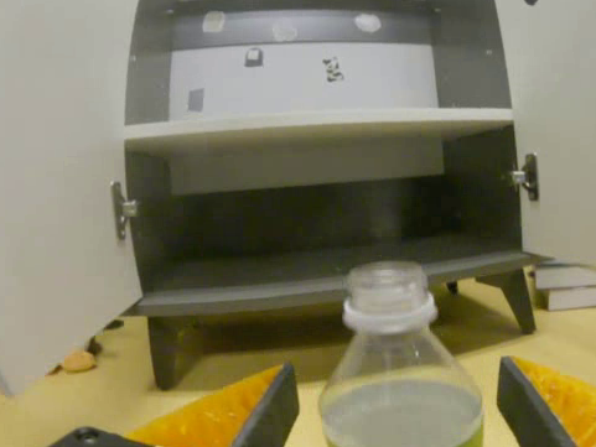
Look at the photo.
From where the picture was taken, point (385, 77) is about 64.7 centimetres away.
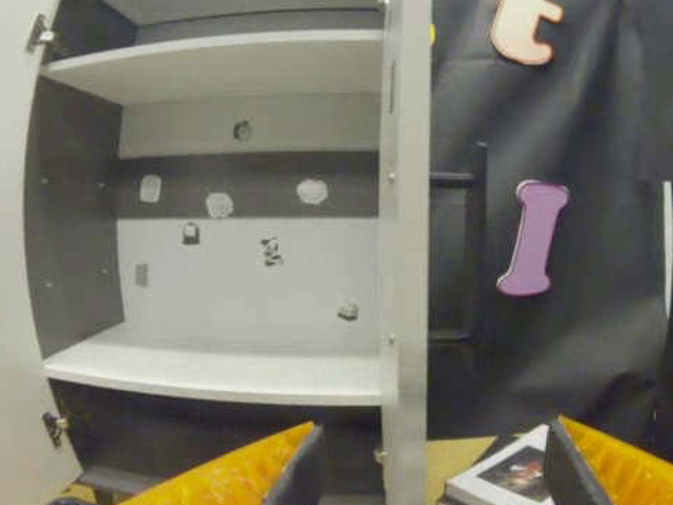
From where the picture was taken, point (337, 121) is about 70.8 centimetres away.
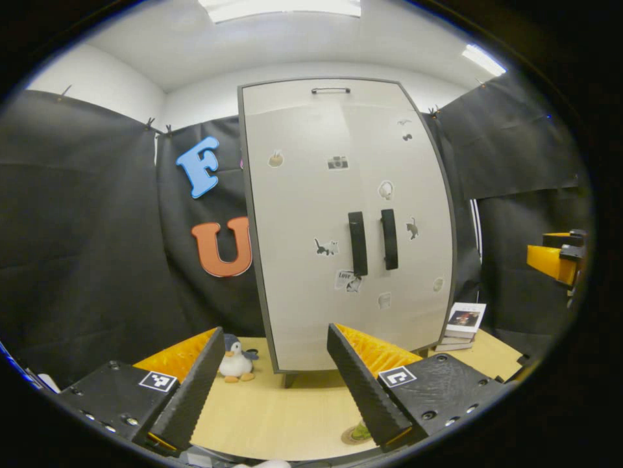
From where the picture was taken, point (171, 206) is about 82.7 centimetres away.
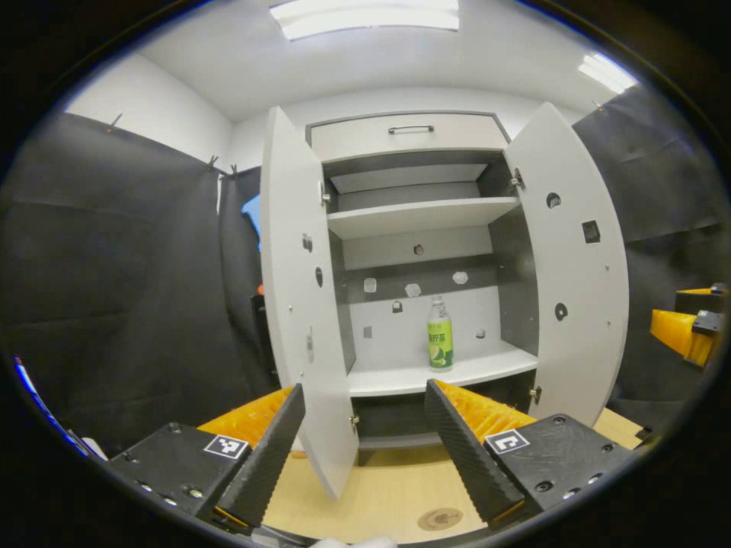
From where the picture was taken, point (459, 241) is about 71.5 centimetres away.
